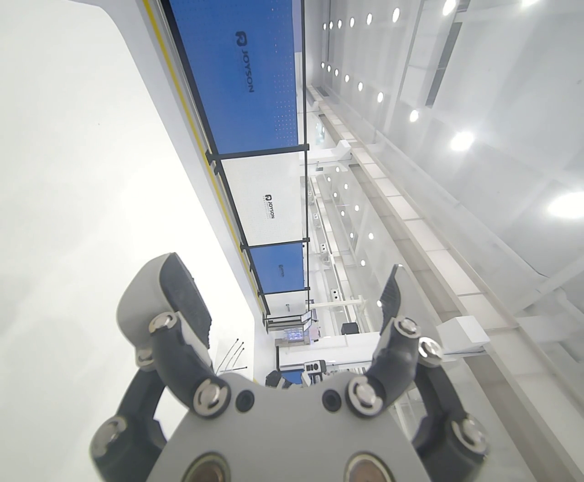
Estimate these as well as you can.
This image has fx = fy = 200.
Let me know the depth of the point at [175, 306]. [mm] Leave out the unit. 83
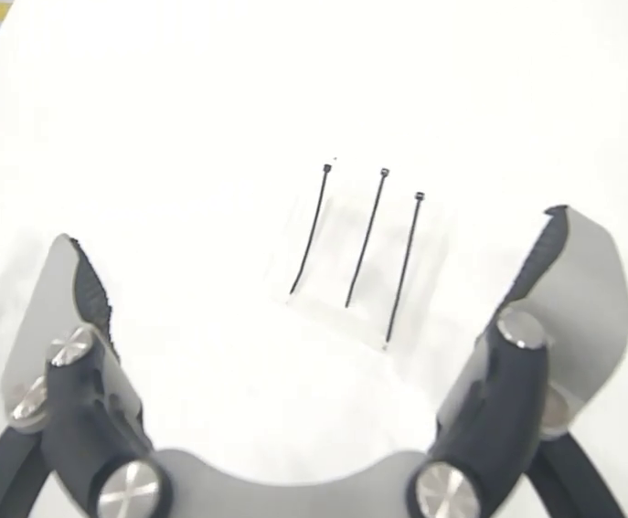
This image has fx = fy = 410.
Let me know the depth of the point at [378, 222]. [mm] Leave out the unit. 292
